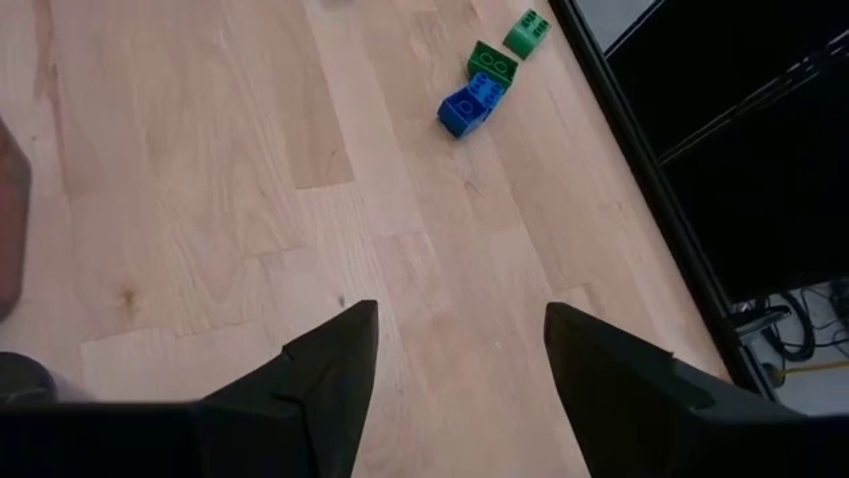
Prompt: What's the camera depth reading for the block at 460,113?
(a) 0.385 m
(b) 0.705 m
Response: a

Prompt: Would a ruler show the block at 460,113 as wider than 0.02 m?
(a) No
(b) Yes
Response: b

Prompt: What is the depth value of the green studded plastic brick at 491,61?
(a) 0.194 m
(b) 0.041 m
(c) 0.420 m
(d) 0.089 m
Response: c

